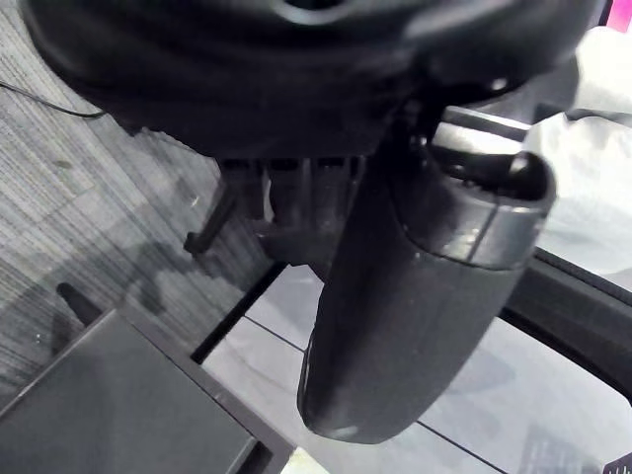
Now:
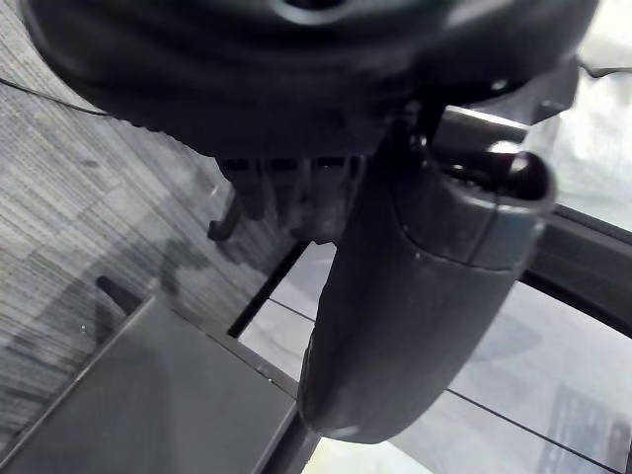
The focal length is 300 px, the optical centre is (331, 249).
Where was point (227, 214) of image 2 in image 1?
[207, 226]
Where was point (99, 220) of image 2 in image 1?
[66, 224]
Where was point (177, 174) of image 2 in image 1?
[156, 181]
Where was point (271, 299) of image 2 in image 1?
[246, 317]
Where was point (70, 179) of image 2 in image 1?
[40, 178]
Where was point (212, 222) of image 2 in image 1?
[190, 234]
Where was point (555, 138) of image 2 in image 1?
hidden
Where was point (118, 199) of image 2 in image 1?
[89, 203]
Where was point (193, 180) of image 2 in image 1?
[173, 189]
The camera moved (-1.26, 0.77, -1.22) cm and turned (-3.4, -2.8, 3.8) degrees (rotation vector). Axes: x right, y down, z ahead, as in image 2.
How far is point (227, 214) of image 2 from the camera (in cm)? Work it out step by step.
Match in image 1: (207, 226)
Lens distortion: small
Corrected for the turn = (207, 226) rotated by (3.4, 2.8, -3.8) degrees = (221, 216)
Shift in x = 221 - 227 = -6 px, too small to triangulate
Depth ≈ 90.0 cm
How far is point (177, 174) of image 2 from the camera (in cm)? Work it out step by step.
Match in image 1: (156, 181)
Lens distortion: small
Corrected for the turn = (156, 181) rotated by (3.4, 2.8, -3.8) degrees = (168, 175)
Shift in x = 168 - 177 = -9 px, too small to triangulate
Depth ≈ 75.4 cm
